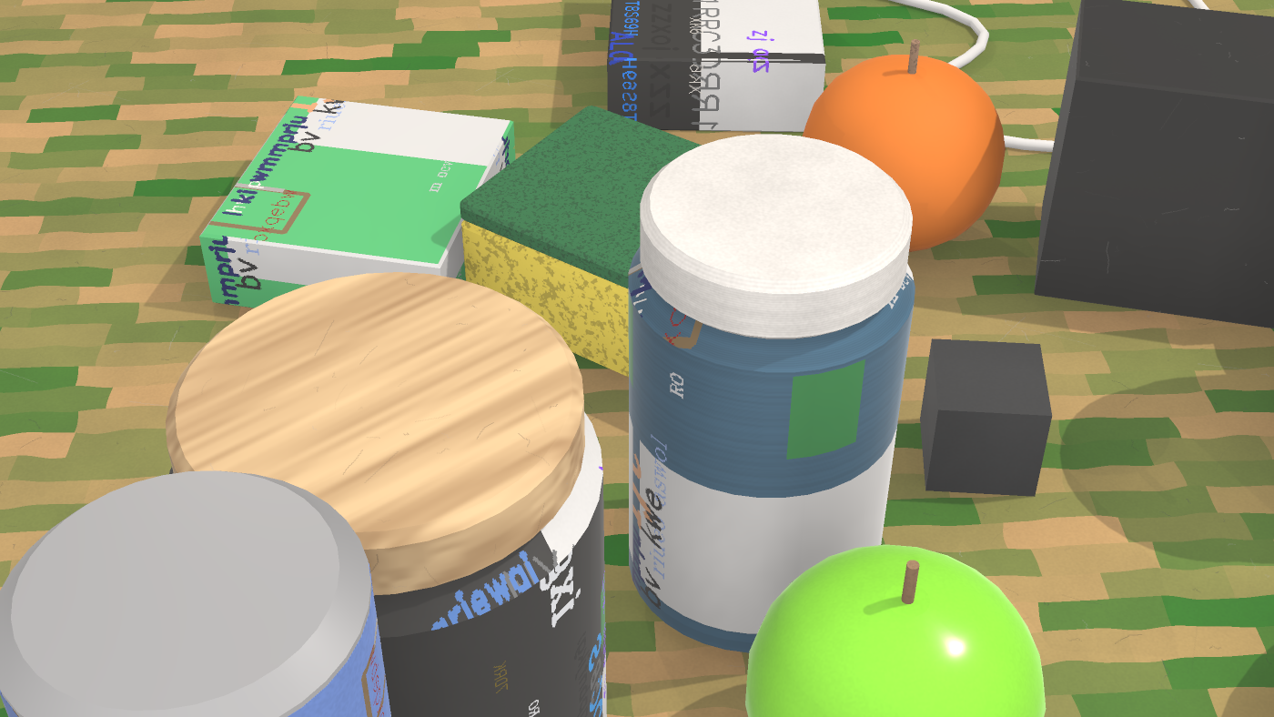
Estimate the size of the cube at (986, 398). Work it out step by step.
Real size ≈ 4.0 cm
Endpoints: (981, 493), (989, 342)
Apparent size = √((989 − 981)² + (493 − 342)²) = 151 px
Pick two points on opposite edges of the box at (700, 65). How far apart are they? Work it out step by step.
Real size ≈ 7.2 cm
Endpoints: (607, 65), (824, 65)
Apparent size = 824 − 607 = 217 px
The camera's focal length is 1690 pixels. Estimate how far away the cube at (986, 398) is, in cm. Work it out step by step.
Depth = focal length × real size / apparent size = 1690 × 4.0 / 151 = 44.8 cm
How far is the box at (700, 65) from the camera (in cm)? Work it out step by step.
Depth = focal length × real size / apparent size = 1690 × 7.2 / 217 = 56.1 cm
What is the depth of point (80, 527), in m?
0.245
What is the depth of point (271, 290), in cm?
49.3
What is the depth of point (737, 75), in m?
0.560
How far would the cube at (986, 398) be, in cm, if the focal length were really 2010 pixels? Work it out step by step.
Depth = focal length × real size / apparent size = 2010 × 4.0 / 151 = 53.2 cm
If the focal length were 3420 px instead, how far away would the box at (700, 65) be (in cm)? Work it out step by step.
Depth = focal length × real size / apparent size = 3420 × 7.2 / 217 = 113.5 cm
